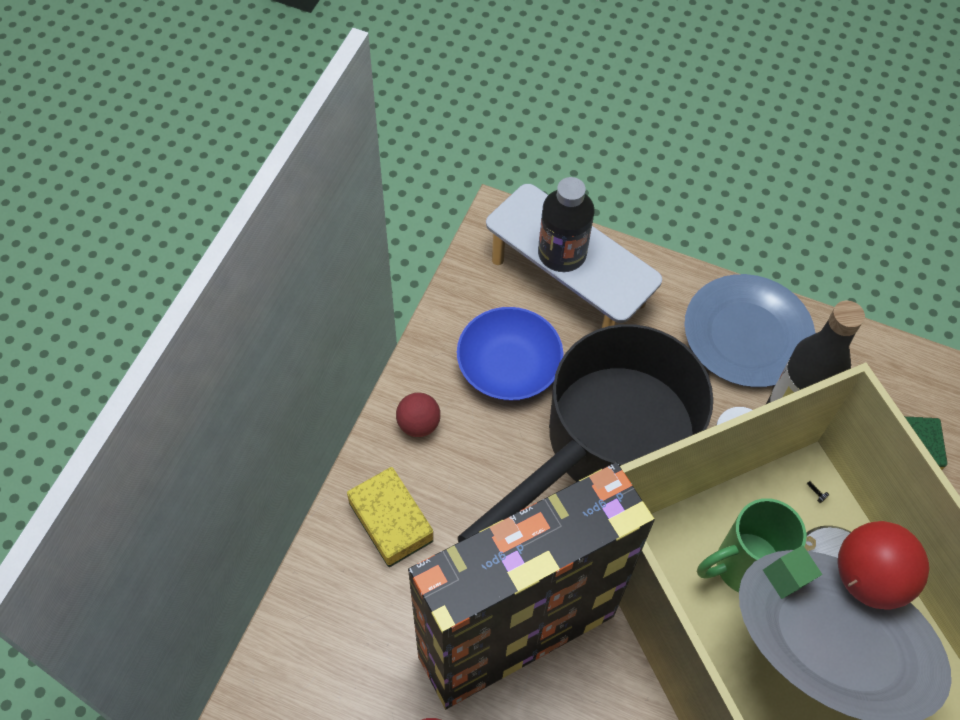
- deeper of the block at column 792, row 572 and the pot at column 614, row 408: the pot
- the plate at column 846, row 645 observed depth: 1.04 m
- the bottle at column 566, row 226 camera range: 1.24 m
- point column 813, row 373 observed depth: 1.16 m
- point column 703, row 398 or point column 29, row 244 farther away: point column 29, row 244
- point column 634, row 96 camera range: 2.37 m
